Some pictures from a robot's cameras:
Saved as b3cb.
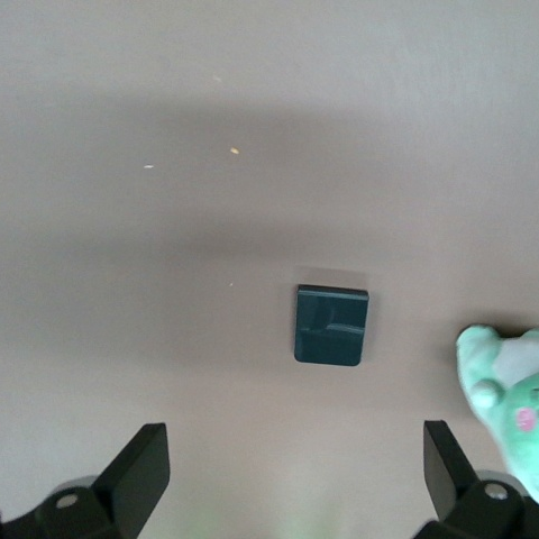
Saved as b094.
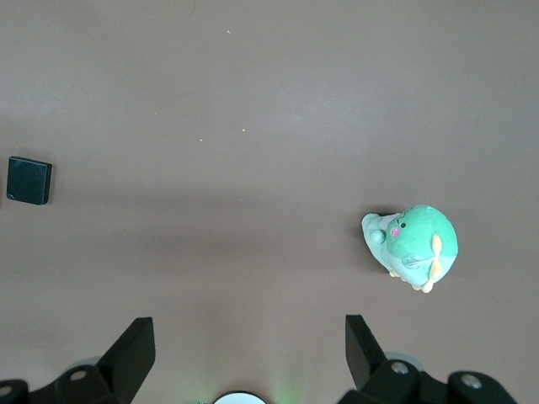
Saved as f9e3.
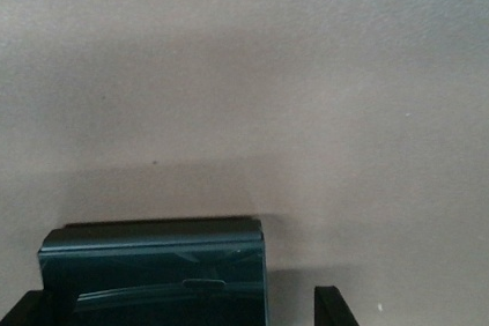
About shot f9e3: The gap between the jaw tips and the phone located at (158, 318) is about 2.4 centimetres.
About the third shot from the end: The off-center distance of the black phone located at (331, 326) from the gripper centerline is 2.0 centimetres to the right.
